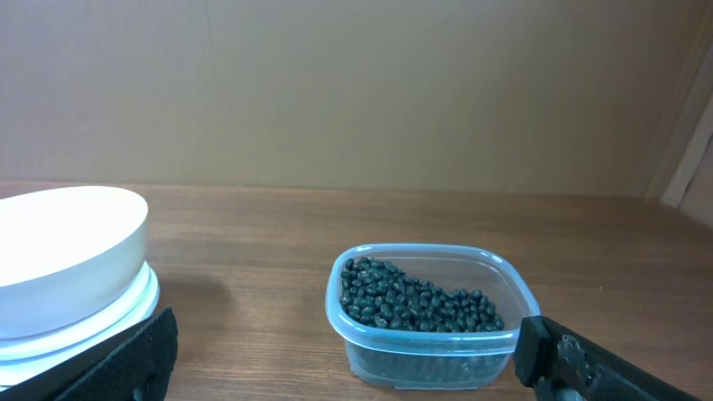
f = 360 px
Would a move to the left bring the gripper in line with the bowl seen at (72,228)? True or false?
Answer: true
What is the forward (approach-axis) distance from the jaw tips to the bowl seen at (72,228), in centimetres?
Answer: Looks like 24.5cm.
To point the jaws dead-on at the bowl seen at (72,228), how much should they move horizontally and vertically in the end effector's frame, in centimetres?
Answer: Go 28.6cm to the left and 10.7cm down.
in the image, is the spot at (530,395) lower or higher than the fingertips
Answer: The spot at (530,395) is lower in the image.
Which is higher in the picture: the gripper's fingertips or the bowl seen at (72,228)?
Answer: The bowl seen at (72,228) is higher in the picture.
